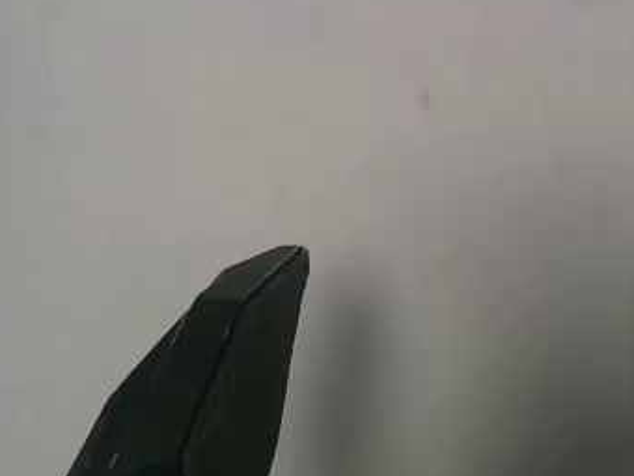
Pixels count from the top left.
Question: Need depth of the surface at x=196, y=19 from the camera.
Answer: 15.8 cm

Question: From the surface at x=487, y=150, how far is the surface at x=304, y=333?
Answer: 5.5 cm

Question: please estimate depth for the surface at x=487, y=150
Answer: 15.8 cm

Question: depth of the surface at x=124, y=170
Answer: 15.7 cm

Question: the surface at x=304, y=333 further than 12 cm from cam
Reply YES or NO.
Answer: YES

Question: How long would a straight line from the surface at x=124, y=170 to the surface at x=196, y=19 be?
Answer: 3.5 cm

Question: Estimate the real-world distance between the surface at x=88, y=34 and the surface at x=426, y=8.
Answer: 7.1 cm

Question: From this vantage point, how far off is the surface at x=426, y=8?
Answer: 15.9 cm

